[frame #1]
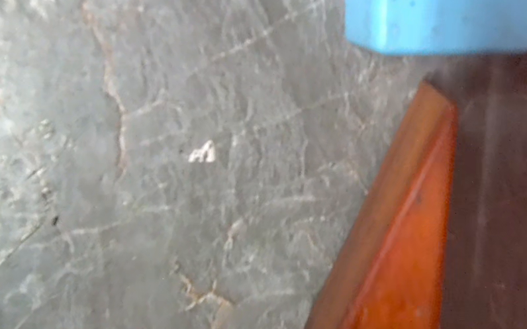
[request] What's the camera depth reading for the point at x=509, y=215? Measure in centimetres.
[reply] The point at x=509, y=215 has a depth from the camera of 10.6 cm.
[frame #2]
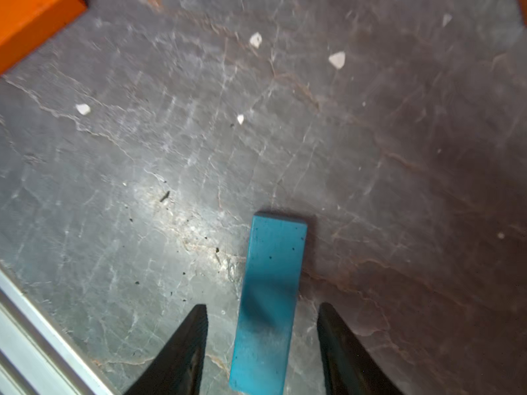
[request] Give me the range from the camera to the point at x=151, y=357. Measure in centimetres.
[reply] The distance from the camera to the point at x=151, y=357 is 14.1 cm.
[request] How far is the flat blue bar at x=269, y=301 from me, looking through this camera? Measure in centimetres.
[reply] The flat blue bar at x=269, y=301 lies at roughly 11.9 cm from the camera.
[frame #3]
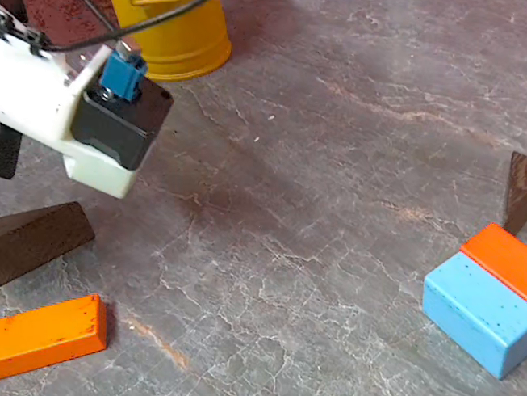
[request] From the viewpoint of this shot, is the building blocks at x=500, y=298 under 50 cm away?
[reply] Yes
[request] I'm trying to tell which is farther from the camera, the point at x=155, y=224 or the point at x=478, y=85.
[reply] Comparing the point at x=155, y=224 with the point at x=478, y=85, the object at greater depth is the point at x=478, y=85.
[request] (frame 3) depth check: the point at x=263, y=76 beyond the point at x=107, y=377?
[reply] Yes
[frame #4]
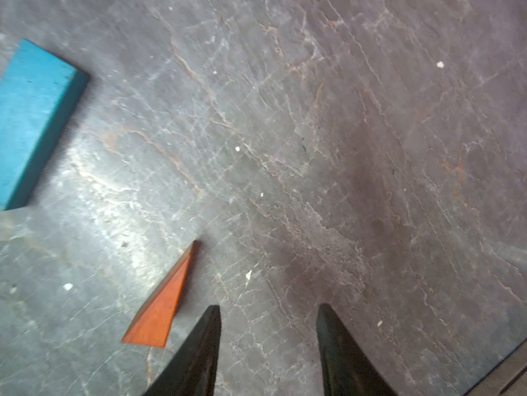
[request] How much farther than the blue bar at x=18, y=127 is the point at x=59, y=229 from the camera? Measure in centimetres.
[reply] The point at x=59, y=229 is more remote from the camera than the blue bar at x=18, y=127 by 2.3 cm.
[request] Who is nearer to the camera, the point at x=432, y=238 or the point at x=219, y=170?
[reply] Depth-wise, of the point at x=432, y=238 and the point at x=219, y=170, the nearer is the point at x=219, y=170.
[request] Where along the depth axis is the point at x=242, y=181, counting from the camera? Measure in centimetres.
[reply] The point at x=242, y=181 lies at roughly 17.4 cm from the camera.
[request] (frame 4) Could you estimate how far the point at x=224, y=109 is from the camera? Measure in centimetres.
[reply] As far as I can tell, the point at x=224, y=109 is 16.5 cm from the camera.
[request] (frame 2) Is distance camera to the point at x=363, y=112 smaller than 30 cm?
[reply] Yes
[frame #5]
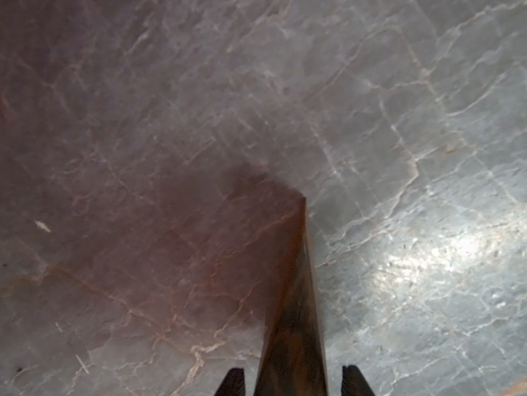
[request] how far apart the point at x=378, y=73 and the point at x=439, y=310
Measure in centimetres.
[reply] The vector from the point at x=378, y=73 to the point at x=439, y=310 has a length of 8.1 cm.
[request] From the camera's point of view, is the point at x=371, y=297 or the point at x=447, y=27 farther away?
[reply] Of the pair the point at x=447, y=27 and the point at x=371, y=297, the one farther out is the point at x=371, y=297.
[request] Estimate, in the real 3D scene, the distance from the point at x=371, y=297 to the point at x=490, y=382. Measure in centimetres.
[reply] The distance separating the point at x=371, y=297 and the point at x=490, y=382 is roughly 6.1 cm.
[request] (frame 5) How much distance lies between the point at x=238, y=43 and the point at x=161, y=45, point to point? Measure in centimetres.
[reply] Going straight from the point at x=238, y=43 to the point at x=161, y=45 covers 2.3 cm.
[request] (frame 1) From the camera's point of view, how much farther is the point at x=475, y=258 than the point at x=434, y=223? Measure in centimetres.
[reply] From the camera, the point at x=475, y=258 is more distant than the point at x=434, y=223 by 3.2 cm.
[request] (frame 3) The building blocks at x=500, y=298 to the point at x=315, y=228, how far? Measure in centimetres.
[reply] Straight-line distance, the building blocks at x=500, y=298 to the point at x=315, y=228: 13.6 cm.
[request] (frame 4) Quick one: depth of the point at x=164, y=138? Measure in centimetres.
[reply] From the lens, the point at x=164, y=138 is about 15.9 cm away.
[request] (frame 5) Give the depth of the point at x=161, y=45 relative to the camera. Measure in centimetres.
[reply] The camera is separated from the point at x=161, y=45 by 9.4 cm.
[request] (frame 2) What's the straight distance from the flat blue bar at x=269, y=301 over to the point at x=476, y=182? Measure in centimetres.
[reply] A string stretched from the flat blue bar at x=269, y=301 to the point at x=476, y=182 would measure 12.7 cm.
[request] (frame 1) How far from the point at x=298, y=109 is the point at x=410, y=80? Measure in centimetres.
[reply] The vector from the point at x=410, y=80 to the point at x=298, y=109 has a length of 2.6 cm.
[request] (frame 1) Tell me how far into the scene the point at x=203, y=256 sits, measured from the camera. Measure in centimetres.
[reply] The depth of the point at x=203, y=256 is 10.8 cm.
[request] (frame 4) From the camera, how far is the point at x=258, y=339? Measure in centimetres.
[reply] The camera is separated from the point at x=258, y=339 by 19.0 cm.
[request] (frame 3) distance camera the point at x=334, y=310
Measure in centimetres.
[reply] Relative to the camera, the point at x=334, y=310 sits at a depth of 30.6 cm.
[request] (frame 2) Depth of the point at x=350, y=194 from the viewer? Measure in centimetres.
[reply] The point at x=350, y=194 has a depth from the camera of 12.8 cm.
